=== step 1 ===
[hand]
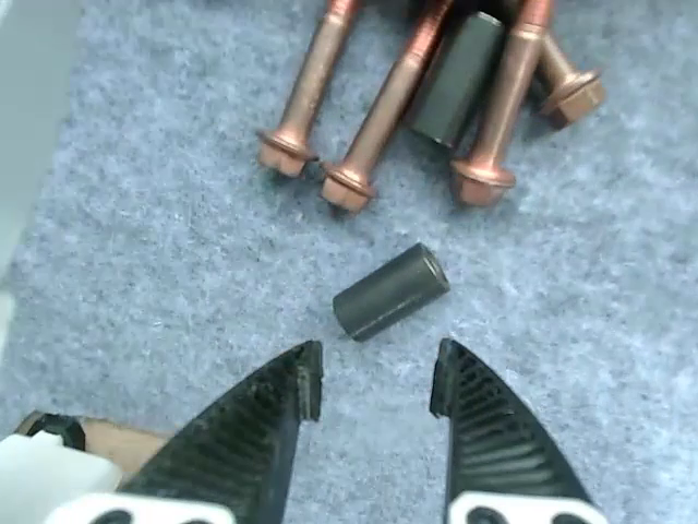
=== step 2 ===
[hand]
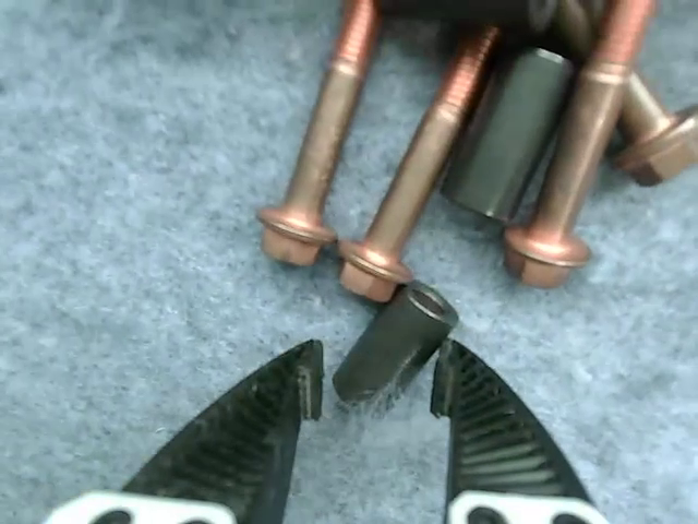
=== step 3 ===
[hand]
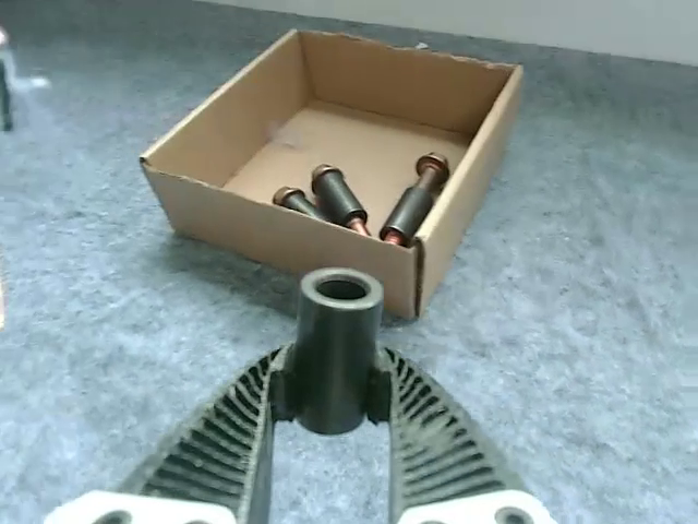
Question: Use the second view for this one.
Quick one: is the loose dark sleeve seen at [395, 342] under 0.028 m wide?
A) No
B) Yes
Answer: B

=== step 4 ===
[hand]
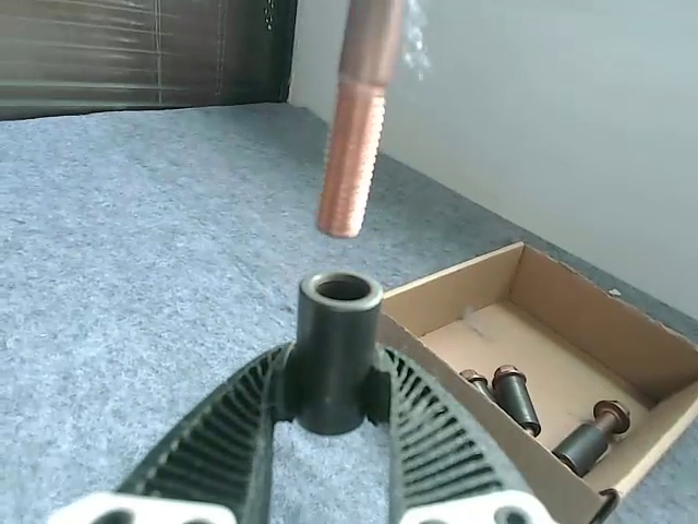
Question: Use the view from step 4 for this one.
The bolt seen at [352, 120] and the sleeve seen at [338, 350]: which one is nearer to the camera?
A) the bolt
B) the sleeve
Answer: A

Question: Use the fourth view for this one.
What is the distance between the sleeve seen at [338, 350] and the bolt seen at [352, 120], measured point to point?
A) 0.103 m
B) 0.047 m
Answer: B

